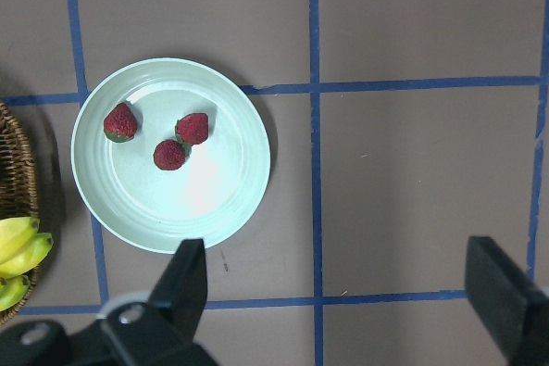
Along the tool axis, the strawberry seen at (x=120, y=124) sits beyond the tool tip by 265 mm.
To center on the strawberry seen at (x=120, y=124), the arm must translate left.
